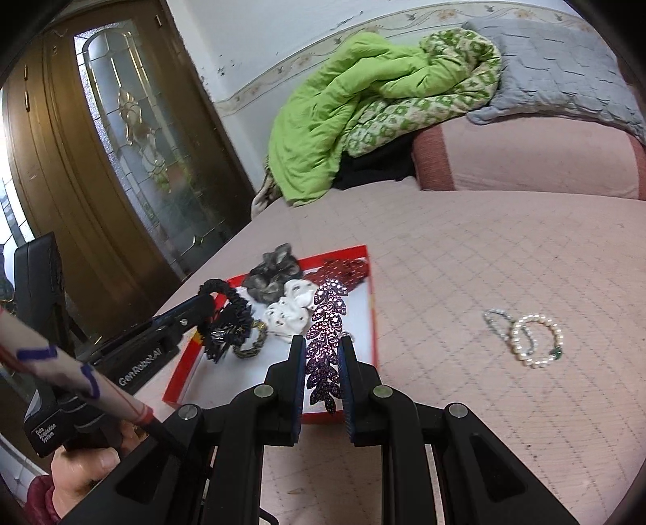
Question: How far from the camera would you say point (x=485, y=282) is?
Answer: 26.7 cm

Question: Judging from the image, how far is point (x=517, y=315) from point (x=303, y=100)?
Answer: 84.1 cm

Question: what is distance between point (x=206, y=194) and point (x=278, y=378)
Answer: 114.8 cm

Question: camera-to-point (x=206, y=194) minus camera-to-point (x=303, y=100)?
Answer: 34.4 cm

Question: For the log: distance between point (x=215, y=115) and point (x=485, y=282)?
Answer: 129.4 cm

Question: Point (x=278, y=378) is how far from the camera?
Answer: 8.8 cm

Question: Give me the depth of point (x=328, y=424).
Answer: 19.8 cm

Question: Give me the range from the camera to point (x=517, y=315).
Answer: 21.1 cm

